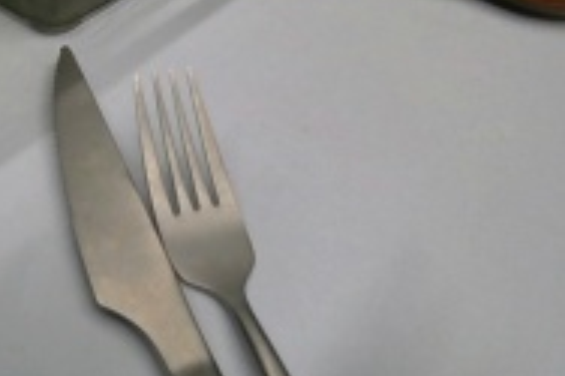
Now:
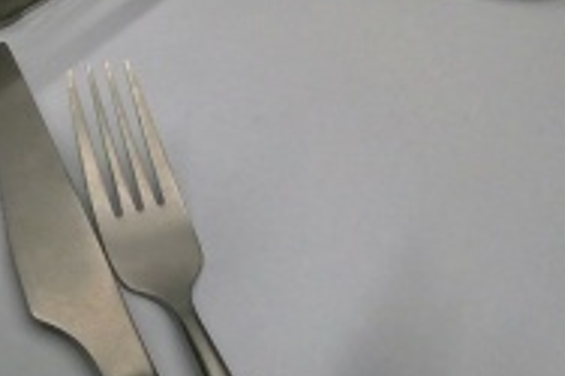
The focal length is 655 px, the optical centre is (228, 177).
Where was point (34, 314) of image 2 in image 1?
[99, 301]
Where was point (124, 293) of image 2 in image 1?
[182, 286]
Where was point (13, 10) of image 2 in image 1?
[74, 16]
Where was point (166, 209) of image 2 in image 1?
[221, 209]
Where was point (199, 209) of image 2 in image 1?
[250, 211]
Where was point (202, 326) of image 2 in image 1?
[256, 319]
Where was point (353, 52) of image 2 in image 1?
[394, 70]
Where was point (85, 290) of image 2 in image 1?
[146, 281]
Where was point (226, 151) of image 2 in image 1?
[275, 158]
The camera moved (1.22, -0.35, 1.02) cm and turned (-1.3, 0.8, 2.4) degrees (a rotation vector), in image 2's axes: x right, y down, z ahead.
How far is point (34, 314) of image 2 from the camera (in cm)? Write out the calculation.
In image 1: (99, 301)
Lens distortion: small
Without the rotation = (99, 301) rotated by (1.3, -0.8, -2.4) degrees = (95, 291)
Parallax in x = 95 − 34 = 61 px
Pixels from centre = 95 − 228 = -133 px
Depth = (focal length × move right − pixels from centre × move ahead) / parallax = (655 × 1.22 − (-133) × 1.02) / 61 = (799.1 − (-135.66)) / 61 = 934.76 / 61 = 15.3 cm
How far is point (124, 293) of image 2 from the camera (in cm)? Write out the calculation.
In image 1: (182, 286)
Lens distortion: small
Without the rotation = (182, 286) rotated by (1.3, -0.8, -2.4) degrees = (177, 273)
Parallax in x = 177 − 124 = 53 px
Pixels from centre = 177 − 228 = -51 px
Depth = (focal length × move right − pixels from centre × move ahead) / parallax = (655 × 1.22 − (-51) × 1.02) / 53 = (799.1 − (-52.02)) / 53 = 851.12 / 53 = 16.1 cm
